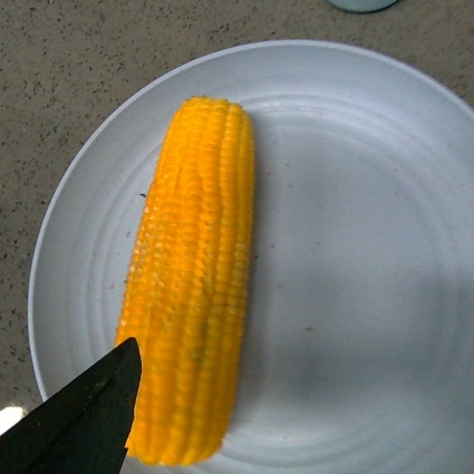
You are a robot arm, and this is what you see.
Query: To open up the sideways distance to the corn, should the arm shift right or left as seen by the wrist camera?
Result: right
Query: From the camera's view, is it false that the corn is to the left of the gripper?
Result: no
